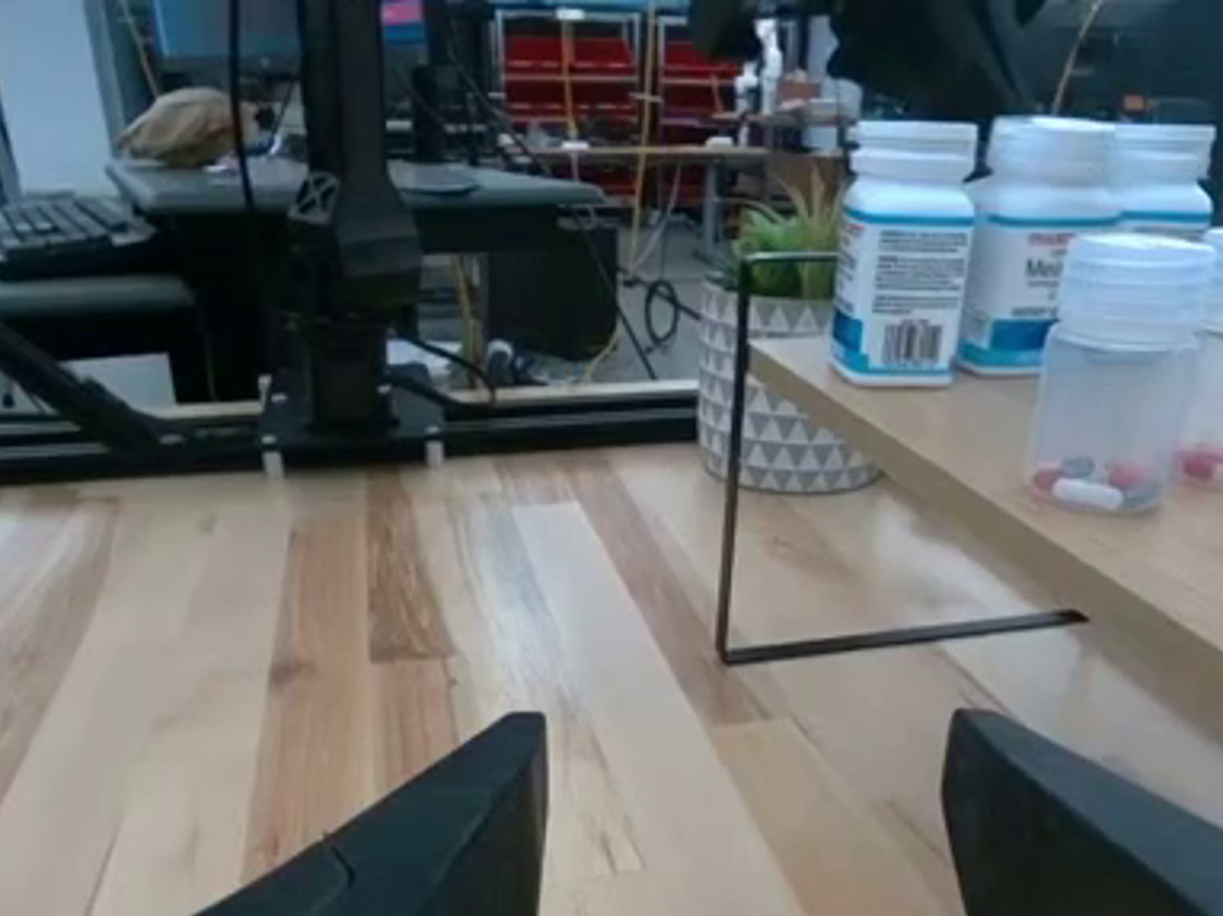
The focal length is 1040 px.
<question>Suppose a sound pulse were emitted from the camera. Which would it hit later, the small translucent bottle at pixel <1135, 282> or the labelled bottle at pixel <1042, 196>?</question>
<answer>the labelled bottle</answer>
<question>If a depth image from this camera shows near things brighter, would the small translucent bottle at pixel <1135, 282> appear brighter than the labelled bottle at pixel <1042, 196>?</question>
<answer>yes</answer>
